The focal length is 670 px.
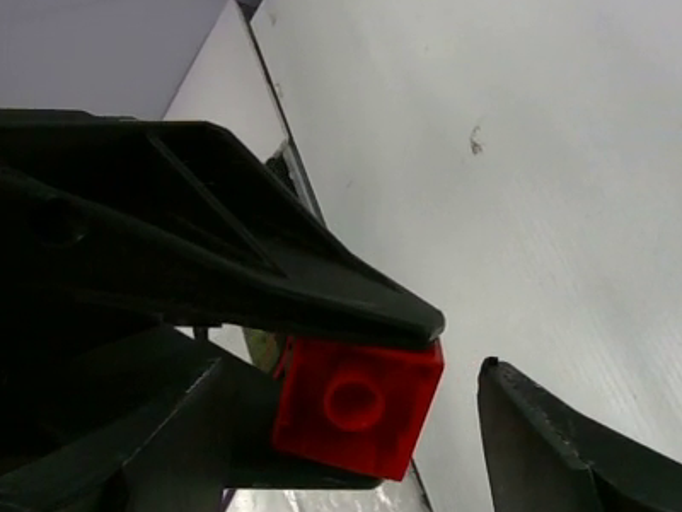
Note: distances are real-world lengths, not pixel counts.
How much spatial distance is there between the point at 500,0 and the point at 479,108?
0.06 metres

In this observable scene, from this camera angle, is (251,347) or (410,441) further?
(251,347)

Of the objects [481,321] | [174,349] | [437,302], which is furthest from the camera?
[437,302]

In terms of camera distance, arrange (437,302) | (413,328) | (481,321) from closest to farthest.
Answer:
(413,328) → (481,321) → (437,302)

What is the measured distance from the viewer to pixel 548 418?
0.334 ft

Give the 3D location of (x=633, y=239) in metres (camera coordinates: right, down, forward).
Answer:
(0.137, -0.008, 0.311)

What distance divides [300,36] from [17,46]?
265 millimetres

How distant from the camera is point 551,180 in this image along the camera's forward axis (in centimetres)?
34.9

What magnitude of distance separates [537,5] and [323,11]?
0.686 ft

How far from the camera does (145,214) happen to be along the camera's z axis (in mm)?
147

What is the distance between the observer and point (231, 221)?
0.14 metres

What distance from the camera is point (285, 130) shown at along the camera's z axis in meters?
0.55

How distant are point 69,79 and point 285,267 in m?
0.60

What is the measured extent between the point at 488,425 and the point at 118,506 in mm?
81

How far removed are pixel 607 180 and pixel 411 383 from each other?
224mm

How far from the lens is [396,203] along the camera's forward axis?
1.446 ft

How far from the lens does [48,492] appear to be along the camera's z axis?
0.250ft

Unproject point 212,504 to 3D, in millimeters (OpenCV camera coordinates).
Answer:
(-24, 47, 125)

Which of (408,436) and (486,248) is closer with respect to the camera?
(408,436)

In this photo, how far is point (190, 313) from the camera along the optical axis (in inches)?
5.09

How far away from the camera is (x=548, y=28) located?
0.36 m

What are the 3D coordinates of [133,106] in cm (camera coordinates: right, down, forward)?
(-21.5, -15.4, 70.6)

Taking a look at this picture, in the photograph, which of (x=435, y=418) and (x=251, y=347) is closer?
(x=435, y=418)
